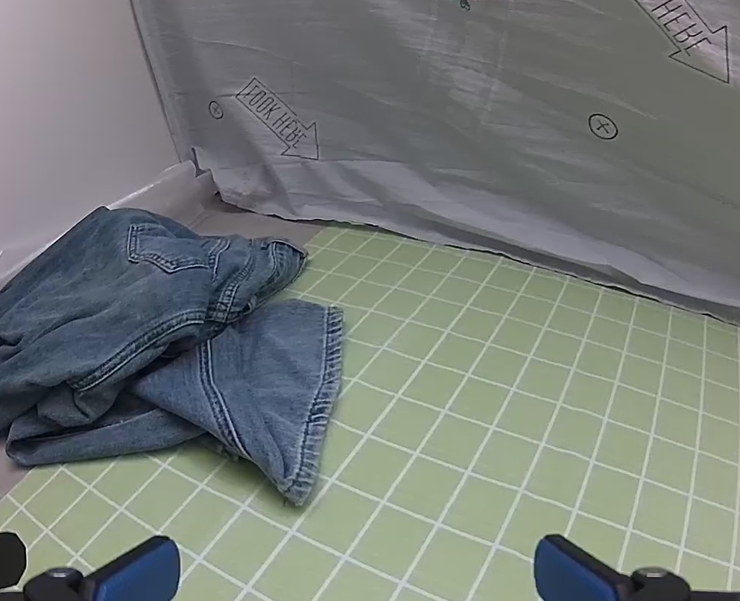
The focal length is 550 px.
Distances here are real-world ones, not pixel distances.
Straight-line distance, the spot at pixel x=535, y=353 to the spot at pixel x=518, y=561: 0.20 metres.
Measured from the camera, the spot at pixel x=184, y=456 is 0.37 metres away.
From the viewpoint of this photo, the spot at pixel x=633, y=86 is 0.43 metres away.
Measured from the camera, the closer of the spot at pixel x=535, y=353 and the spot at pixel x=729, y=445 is the spot at pixel x=729, y=445.
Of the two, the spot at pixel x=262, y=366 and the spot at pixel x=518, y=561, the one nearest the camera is the spot at pixel x=518, y=561.
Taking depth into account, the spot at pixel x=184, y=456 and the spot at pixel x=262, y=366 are 0.10 metres apart.
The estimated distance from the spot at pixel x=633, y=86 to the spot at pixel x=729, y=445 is 0.31 metres.
